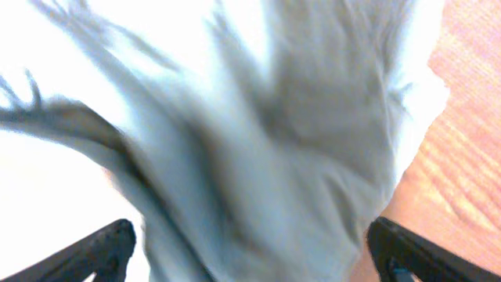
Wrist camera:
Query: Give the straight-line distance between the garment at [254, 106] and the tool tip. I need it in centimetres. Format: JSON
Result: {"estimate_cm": 15.3}
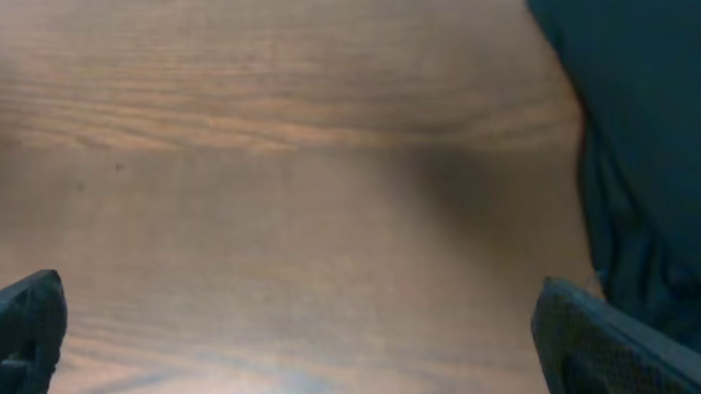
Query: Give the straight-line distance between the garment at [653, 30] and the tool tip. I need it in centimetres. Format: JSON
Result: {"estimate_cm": 43.7}
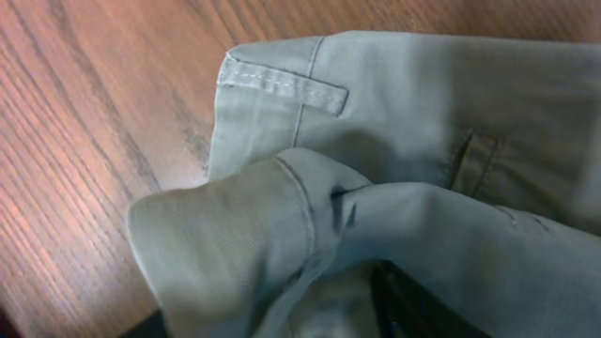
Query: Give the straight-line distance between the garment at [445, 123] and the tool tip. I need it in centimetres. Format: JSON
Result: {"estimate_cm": 8.3}
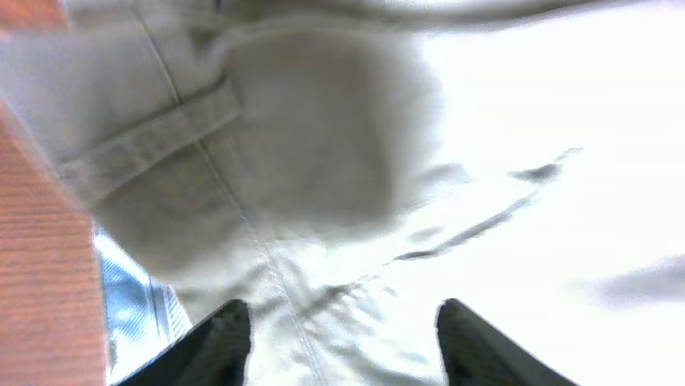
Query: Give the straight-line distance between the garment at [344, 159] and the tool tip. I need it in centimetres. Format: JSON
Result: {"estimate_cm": 6.9}
